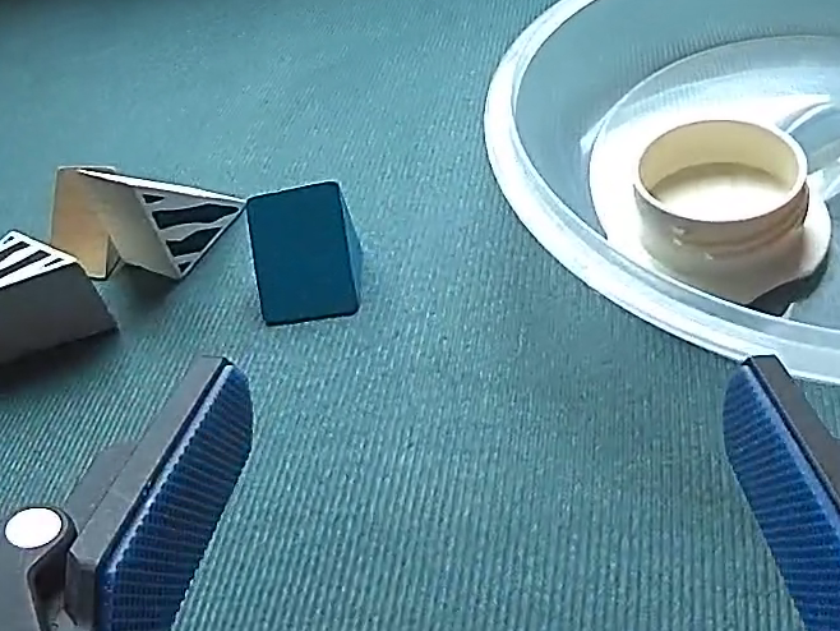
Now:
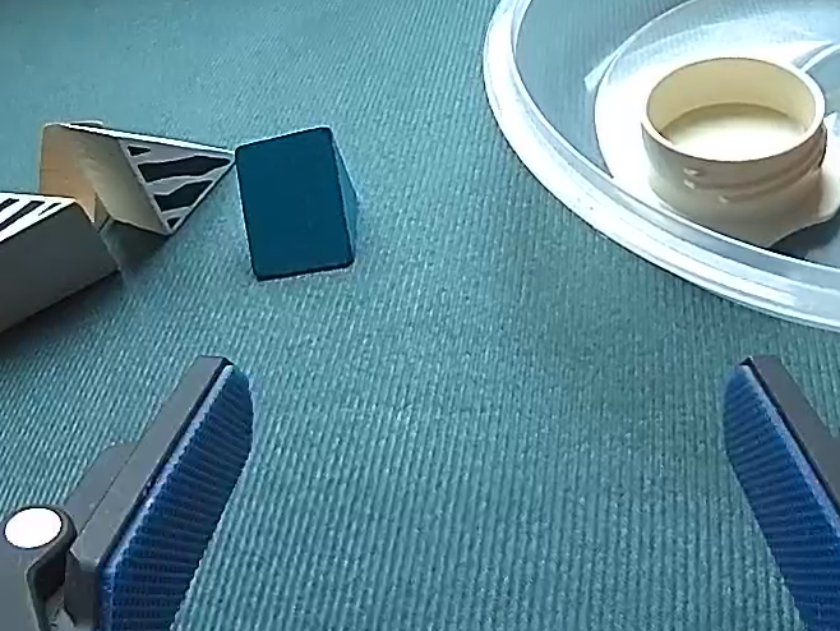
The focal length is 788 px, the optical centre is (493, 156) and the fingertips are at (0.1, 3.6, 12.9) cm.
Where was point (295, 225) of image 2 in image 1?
[303, 273]
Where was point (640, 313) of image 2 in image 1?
[630, 363]
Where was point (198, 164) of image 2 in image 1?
[209, 211]
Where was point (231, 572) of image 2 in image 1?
[244, 599]
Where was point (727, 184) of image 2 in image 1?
[713, 242]
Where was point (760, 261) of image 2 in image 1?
[742, 317]
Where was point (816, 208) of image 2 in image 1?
[798, 265]
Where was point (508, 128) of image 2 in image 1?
[506, 185]
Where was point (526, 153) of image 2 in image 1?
[523, 210]
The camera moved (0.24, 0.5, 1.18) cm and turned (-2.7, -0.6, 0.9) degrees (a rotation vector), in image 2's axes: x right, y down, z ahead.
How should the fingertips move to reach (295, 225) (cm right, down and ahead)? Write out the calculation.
Match in image 1: (303, 273)
Lens distortion: small
Corrected for the turn = (303, 273) rotated by (2.7, 0.6, -0.9) degrees = (314, 238)
Parallax in x = 314 - 295 = 19 px
Pixels from centre = 314 - 493 = -179 px
Depth = (focal length · move right - pixels from centre · move ahead) / parallax = (788 · 0.24 - (-179) · 1.18) / 19 = (189.12 - (-211.22)) / 19 = 400.34 / 19 = 21.1 cm
Right of the camera = (x - centre x) · depth / focal length = (295 - 493) · 21.1 / 788 = -5.3 cm
Down from the camera = (y - centre y) · depth / focal length = (225 - 156) · 21.1 / 788 = 1.8 cm
From the fingertips = (right, down, depth) - fingertips = (-5.3, 1.8, 21.1) - (0.1, 3.6, 12.9) = (-5.4, -1.8, 8.2) cm
Would the fingertips close on that exact spot? no
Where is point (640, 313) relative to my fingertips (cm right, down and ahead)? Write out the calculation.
Match in image 1: (630, 363)
Lens distortion: small
Corrected for the turn = (630, 363) rotated by (2.7, 0.6, -0.9) degrees = (640, 322)
Parallax in y = 322 - 313 = 9 px, too small to triangulate
Depth ≈ 18.3 cm
Right of the camera = (x - centre x) · depth / focal length = (640 - 493) · 18.3 / 788 = 3.4 cm
Down from the camera = (y - centre y) · depth / focal length = (313 - 156) · 18.3 / 788 = 3.6 cm
From the fingertips = (right, down, depth) - fingertips = (3.4, 3.6, 18.3) - (0.1, 3.6, 12.9) = (3.3, 0.0, 5.4) cm
Would the fingertips close on that exact spot? no
